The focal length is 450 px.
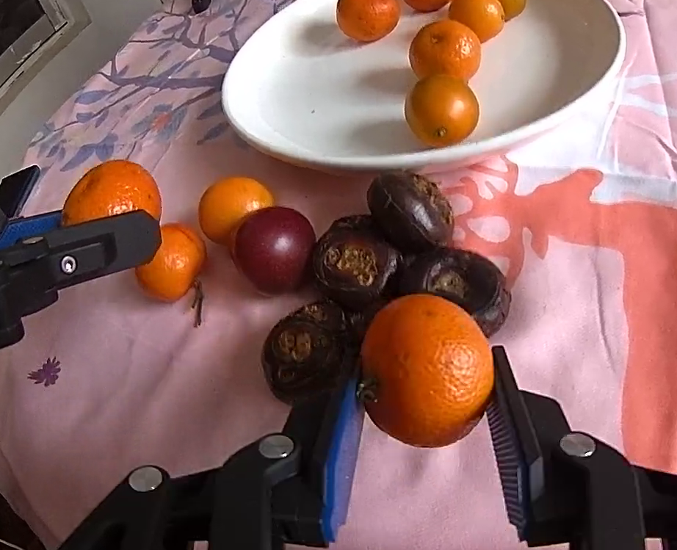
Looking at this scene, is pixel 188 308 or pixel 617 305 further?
pixel 188 308

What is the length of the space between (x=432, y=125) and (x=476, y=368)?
13.4 centimetres

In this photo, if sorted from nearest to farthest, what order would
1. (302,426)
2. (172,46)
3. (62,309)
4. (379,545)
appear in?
1. (302,426)
2. (379,545)
3. (62,309)
4. (172,46)

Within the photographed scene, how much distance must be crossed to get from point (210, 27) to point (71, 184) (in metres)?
0.244

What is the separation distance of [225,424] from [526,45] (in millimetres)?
277

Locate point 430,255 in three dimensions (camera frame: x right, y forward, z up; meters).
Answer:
(0.035, 0.171, 0.007)

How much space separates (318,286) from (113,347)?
132 mm

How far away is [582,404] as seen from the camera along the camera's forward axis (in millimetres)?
140

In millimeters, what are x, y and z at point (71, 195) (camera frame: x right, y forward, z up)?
(-106, 153, 28)

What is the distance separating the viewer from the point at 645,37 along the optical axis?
225mm

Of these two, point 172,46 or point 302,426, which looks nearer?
point 302,426

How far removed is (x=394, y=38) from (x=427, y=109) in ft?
0.446

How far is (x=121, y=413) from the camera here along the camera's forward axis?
20.2 centimetres

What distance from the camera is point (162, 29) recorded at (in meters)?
0.524

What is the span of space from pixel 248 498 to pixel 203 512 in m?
0.011

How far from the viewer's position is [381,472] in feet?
0.502

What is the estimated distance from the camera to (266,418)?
0.587 feet

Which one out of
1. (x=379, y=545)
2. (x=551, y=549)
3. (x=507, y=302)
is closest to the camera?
(x=551, y=549)

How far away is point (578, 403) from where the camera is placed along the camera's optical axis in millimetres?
140

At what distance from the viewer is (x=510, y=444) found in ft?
0.257

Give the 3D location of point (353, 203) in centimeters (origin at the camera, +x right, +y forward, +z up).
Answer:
(0.7, 22.5, 3.6)

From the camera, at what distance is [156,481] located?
7.2 cm

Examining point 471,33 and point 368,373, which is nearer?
point 368,373
